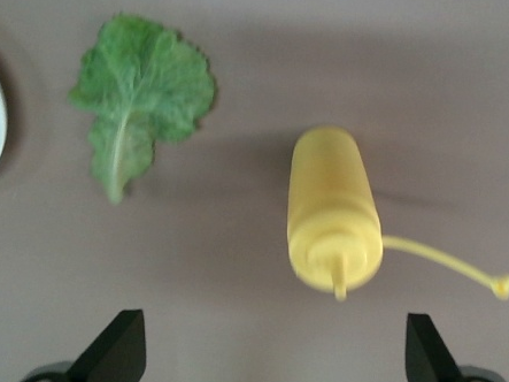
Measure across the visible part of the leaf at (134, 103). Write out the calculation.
True size ≈ 10.8 cm
Edges: (86, 52), (169, 141)
Size in pixels = √((169 − 86)² + (141 − 52)²) = 122 px
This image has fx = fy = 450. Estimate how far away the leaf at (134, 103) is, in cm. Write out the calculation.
Distance = focal length × true size ÷ size in pixels = 450 × 10.8 ÷ 122 = 39.8 cm
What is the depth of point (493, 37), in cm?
39.6
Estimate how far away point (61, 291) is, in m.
0.504
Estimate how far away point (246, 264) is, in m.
0.490
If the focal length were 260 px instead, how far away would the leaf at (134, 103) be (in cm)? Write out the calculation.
Distance = focal length × true size ÷ size in pixels = 260 × 10.8 ÷ 122 = 23.0 cm
